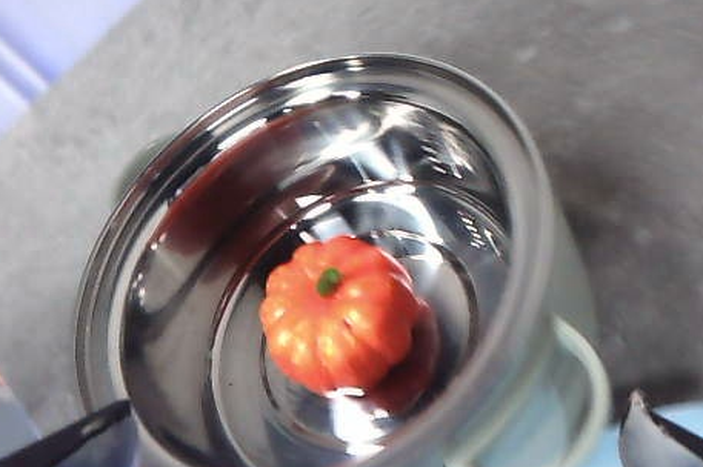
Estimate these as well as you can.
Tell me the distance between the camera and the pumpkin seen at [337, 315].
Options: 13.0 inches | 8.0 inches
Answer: 13.0 inches
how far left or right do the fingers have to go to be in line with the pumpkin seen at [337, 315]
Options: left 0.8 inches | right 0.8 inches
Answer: left 0.8 inches
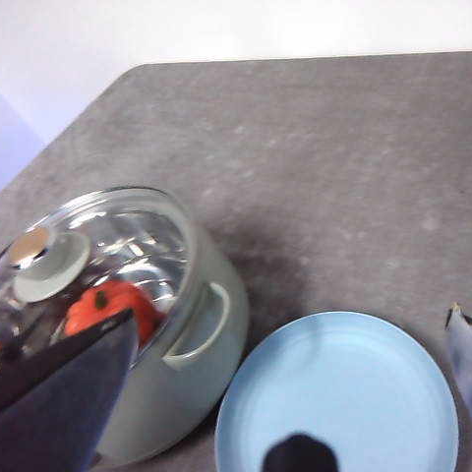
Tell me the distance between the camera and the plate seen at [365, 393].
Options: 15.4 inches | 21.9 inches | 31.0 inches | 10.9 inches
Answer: 15.4 inches
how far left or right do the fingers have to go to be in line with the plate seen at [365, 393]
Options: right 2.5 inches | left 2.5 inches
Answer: right 2.5 inches
